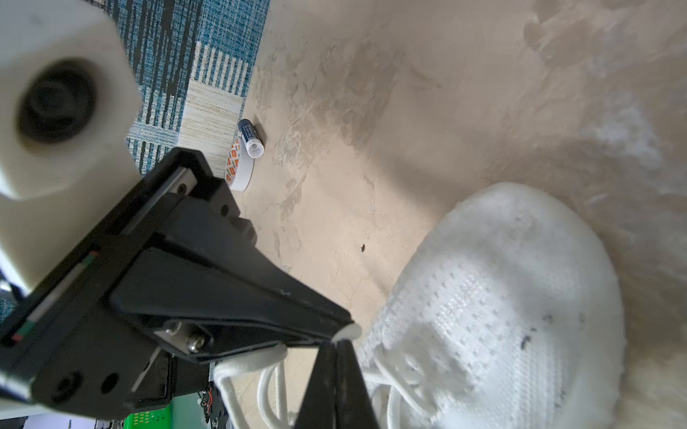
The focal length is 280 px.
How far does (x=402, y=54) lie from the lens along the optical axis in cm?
20.9

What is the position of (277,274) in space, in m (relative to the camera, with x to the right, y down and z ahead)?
(-0.025, 0.021, 0.107)

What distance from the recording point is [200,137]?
611mm

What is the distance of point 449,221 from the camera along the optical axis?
0.423 feet

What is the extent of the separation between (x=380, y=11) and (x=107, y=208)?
0.240 meters

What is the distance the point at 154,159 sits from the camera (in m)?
0.590

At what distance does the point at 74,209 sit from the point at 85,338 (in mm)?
41

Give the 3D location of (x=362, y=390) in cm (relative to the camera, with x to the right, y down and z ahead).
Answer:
(0.5, 4.2, 7.4)

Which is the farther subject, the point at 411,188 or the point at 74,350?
the point at 411,188

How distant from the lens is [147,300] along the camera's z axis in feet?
0.301

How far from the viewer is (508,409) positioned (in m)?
0.106

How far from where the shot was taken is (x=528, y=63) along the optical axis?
0.451 ft

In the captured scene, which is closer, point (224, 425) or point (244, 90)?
point (224, 425)

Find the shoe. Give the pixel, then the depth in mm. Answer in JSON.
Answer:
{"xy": [501, 300], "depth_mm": 113}

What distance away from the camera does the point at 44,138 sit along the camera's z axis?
6.2 cm

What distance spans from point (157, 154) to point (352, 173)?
544 millimetres

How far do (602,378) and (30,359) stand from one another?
0.573ft

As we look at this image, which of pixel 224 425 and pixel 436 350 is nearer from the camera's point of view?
pixel 436 350
